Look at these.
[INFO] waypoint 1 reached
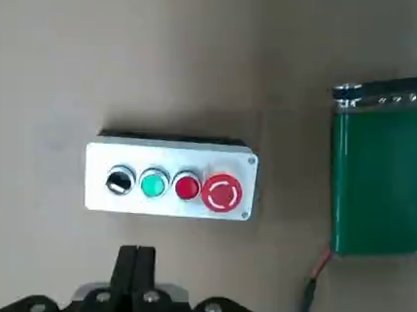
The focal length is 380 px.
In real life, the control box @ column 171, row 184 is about 0.17 meters long.
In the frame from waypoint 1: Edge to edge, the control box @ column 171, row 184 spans 0.07 meters.
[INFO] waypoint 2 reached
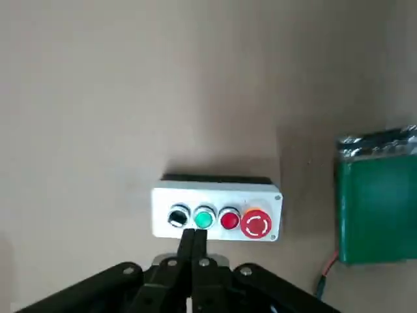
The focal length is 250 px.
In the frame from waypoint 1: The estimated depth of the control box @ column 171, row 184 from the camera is 0.37 meters.
